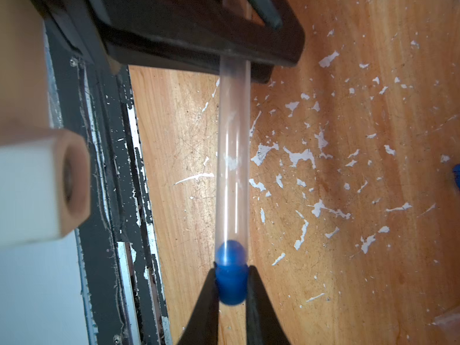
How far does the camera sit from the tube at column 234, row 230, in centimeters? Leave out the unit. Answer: 9
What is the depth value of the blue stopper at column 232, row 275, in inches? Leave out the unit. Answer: 3
